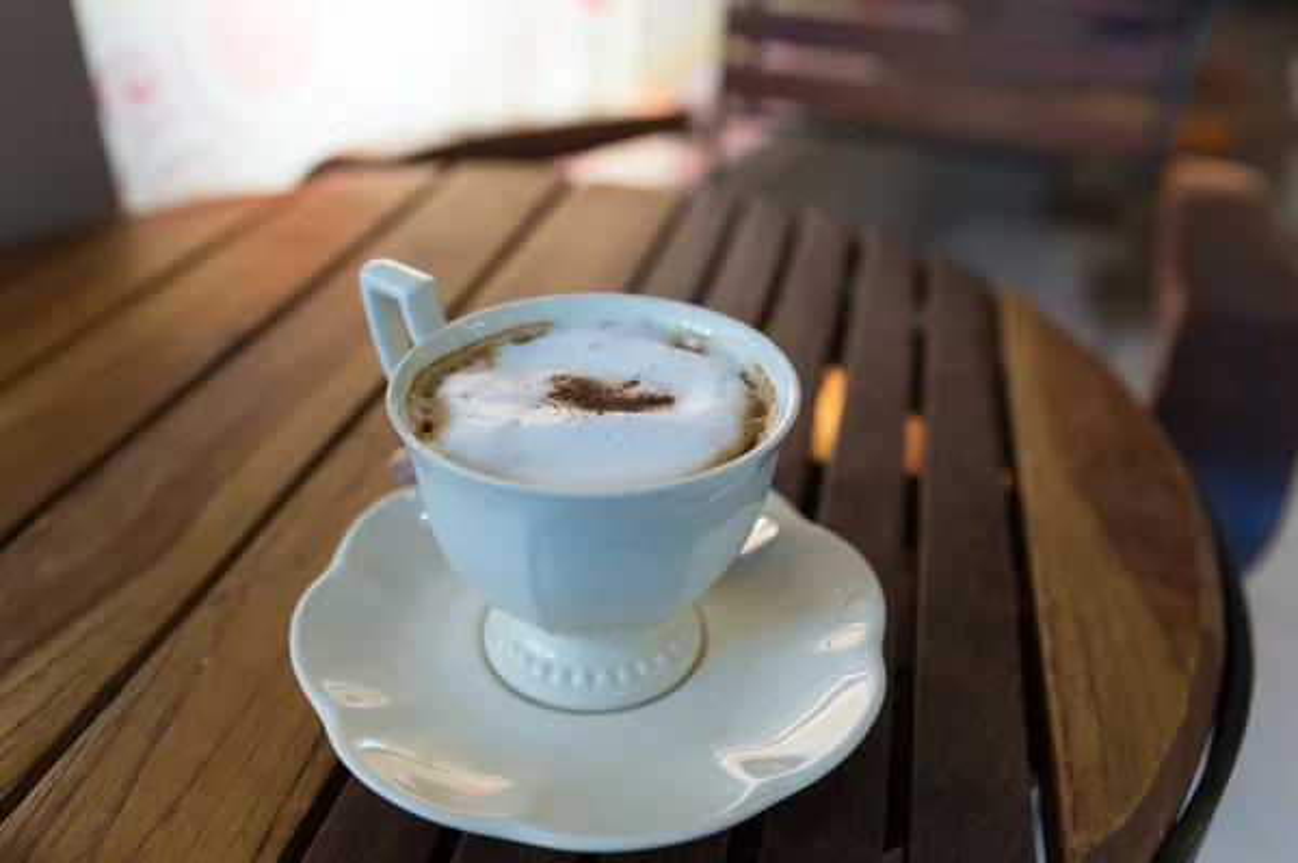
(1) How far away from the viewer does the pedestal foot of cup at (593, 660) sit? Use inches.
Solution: Around 15.6 in.
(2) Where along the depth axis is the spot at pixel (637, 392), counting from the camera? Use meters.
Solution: Around 0.393 m.
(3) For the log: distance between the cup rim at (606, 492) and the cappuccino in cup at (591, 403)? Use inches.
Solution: Around 1.6 in.
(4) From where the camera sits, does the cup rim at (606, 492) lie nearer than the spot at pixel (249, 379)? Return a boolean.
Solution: True
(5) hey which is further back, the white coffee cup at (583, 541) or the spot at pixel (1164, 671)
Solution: The spot at pixel (1164, 671).
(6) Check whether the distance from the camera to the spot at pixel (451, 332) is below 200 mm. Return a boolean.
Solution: False
